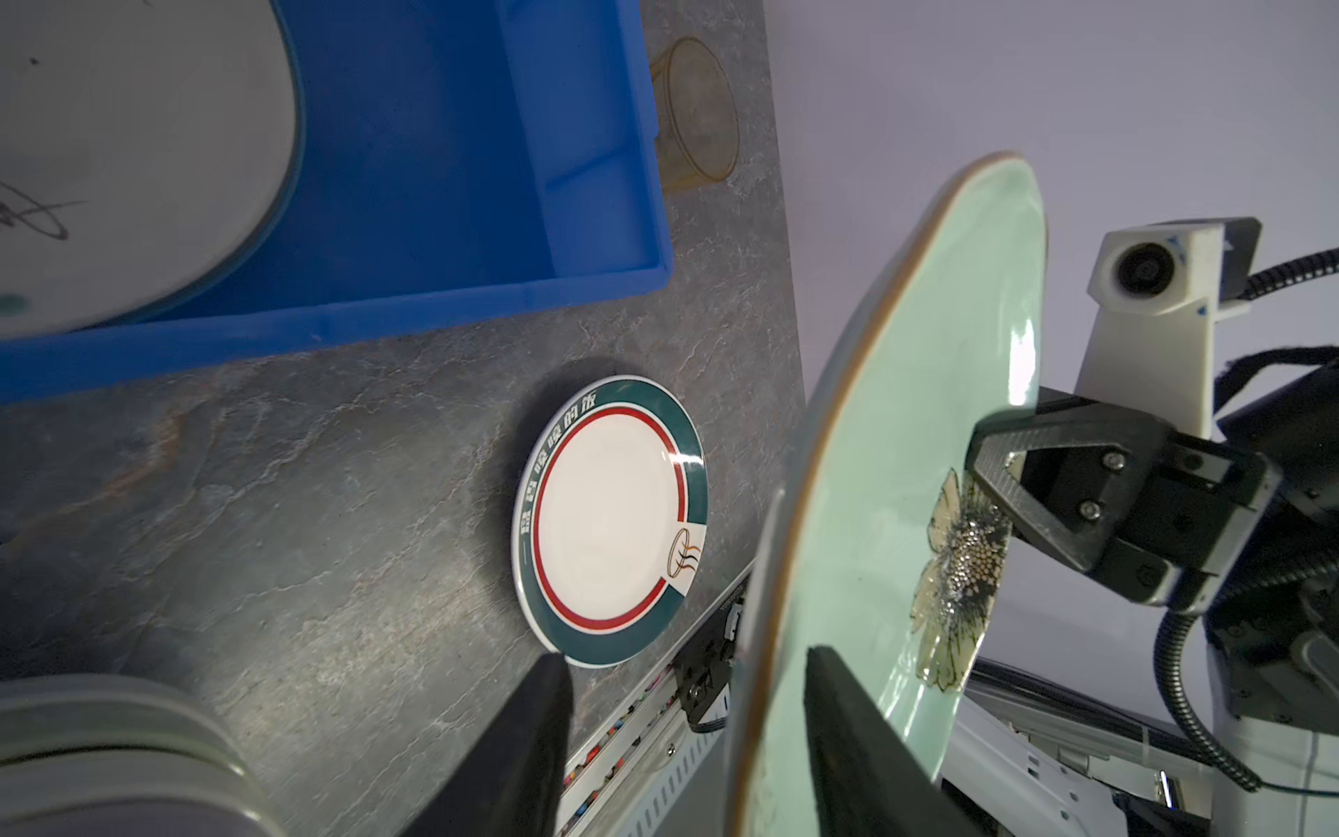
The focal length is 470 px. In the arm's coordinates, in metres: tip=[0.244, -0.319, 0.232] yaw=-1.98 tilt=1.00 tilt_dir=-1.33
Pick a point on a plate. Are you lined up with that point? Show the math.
Plate: at (611, 495)
Where the gripper would land if lowered straight down: (673, 684)
Error right in the image ≈ 0.181 m (measured in the arm's xy plane; from this camera angle, the point appears left of the landing spot)
Error up in the image ≈ 0.011 m
Image right, in the arm's axes = (cos(yaw), sin(yaw)) = (cos(-1.98), sin(-1.98)) = (-0.398, -0.917)
Image up, in the arm's axes = (-sin(yaw), cos(yaw)) = (0.917, -0.398)
Move = error right · image right + error up · image up = 0.181 · (-0.398, -0.917) + 0.011 · (0.917, -0.398) = (-0.062, -0.170) m
Target = tip + move = (0.244, -0.319) + (-0.062, -0.170) = (0.182, -0.489) m
Distance to move = √((-0.062)² + (-0.170)²) = 0.181 m
Lined up (within 0.02 m)? 0.181 ≥ 0.02, so no
